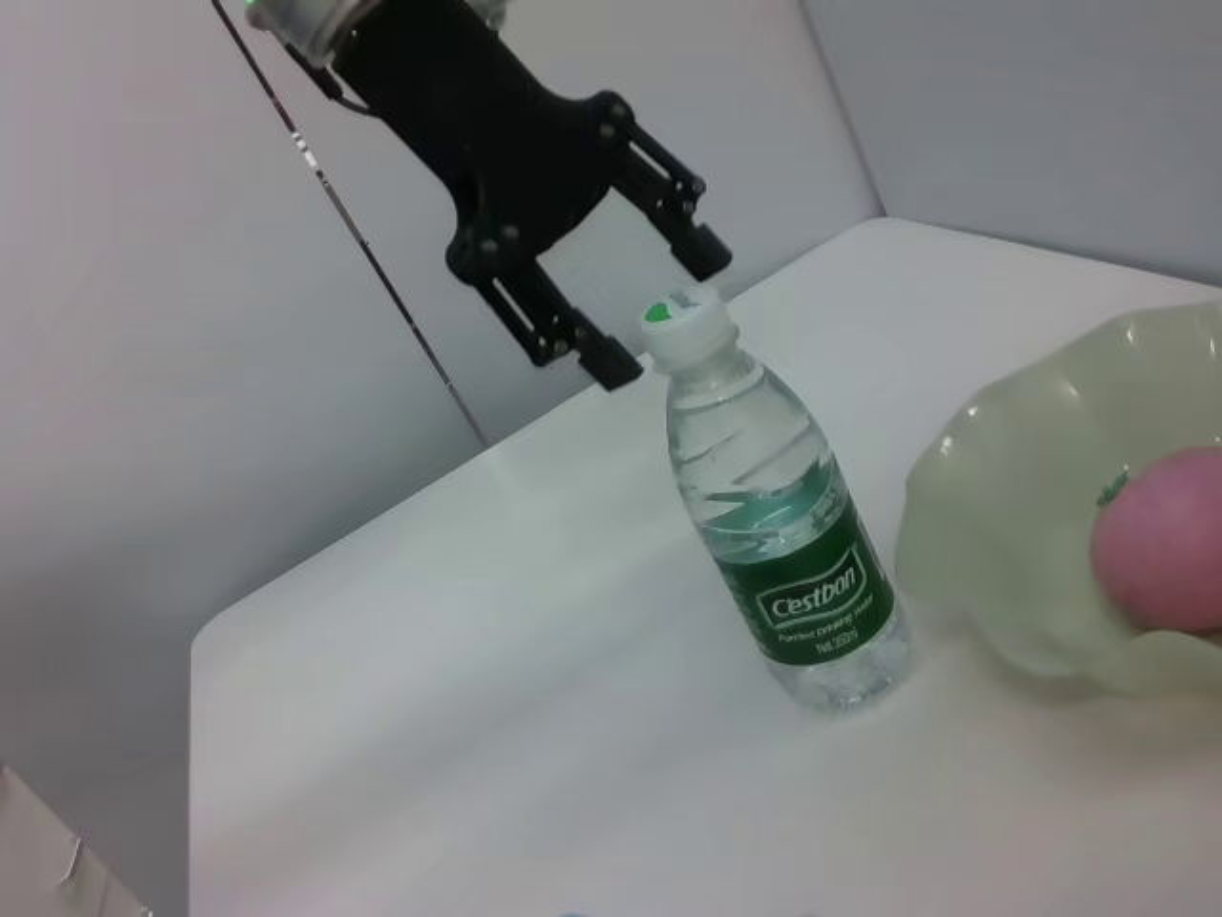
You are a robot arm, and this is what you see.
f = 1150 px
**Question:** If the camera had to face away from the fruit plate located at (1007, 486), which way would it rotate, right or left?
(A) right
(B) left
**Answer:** (B) left

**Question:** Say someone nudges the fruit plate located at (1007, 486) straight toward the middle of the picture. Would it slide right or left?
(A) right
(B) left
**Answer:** (B) left

